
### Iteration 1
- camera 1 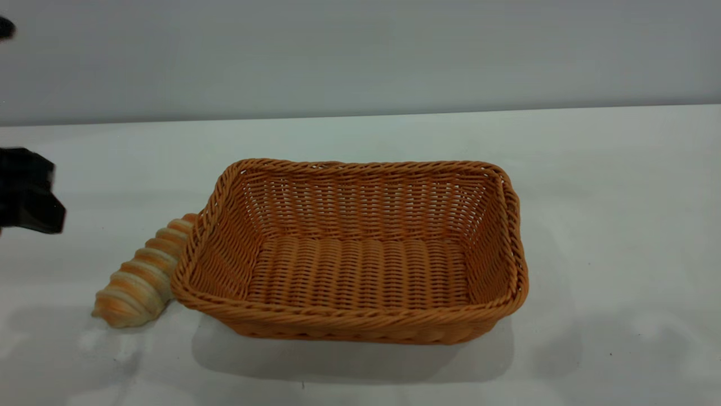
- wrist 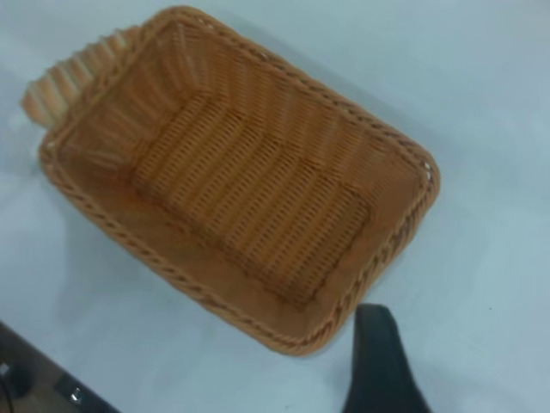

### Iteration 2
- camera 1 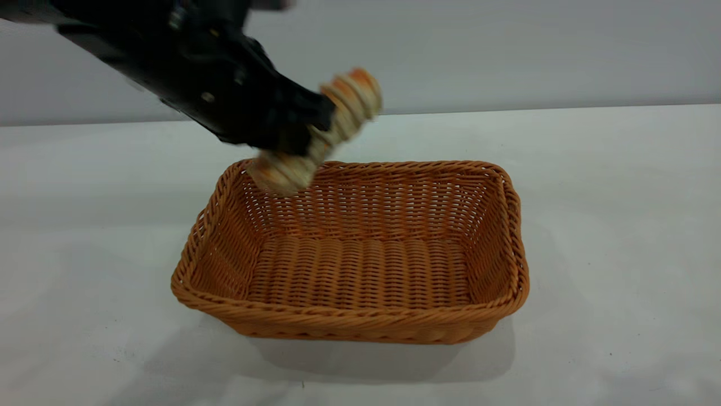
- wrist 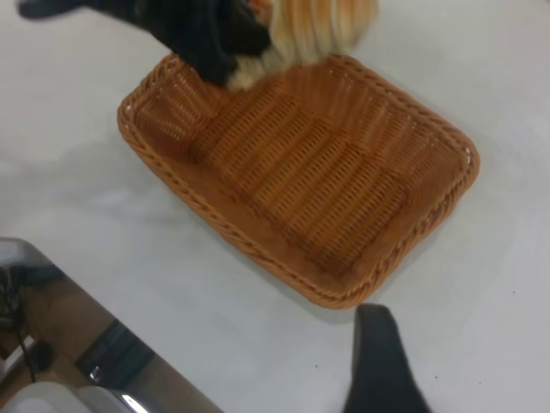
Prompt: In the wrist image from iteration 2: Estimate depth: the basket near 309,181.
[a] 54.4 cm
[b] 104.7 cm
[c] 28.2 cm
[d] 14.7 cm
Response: [a]

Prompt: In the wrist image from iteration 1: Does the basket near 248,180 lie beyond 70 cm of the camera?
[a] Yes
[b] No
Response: [b]

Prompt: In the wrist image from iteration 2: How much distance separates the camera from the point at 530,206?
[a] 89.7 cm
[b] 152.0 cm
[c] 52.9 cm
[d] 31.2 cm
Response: [c]

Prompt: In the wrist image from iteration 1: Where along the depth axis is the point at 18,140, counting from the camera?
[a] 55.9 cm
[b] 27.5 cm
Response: [a]

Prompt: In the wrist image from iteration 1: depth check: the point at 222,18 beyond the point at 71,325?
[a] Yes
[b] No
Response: [a]

